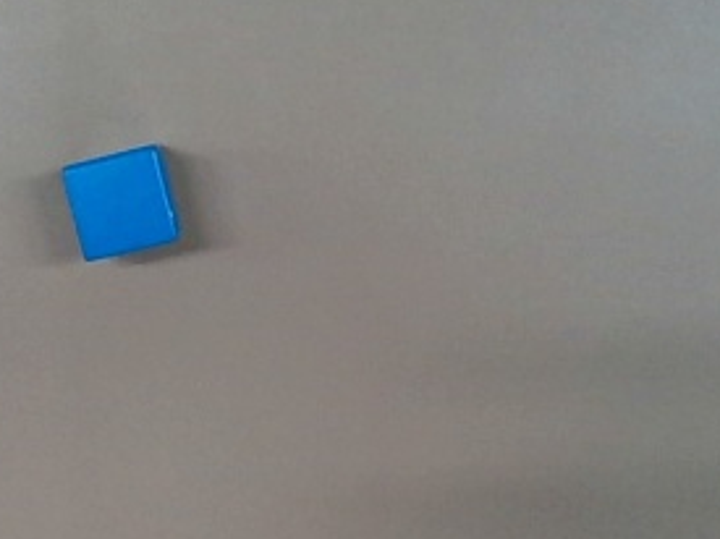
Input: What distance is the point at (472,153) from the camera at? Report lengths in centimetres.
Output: 57.6
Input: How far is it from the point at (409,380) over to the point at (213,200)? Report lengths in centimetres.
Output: 15.1
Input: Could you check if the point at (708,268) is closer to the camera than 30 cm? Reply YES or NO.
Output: NO
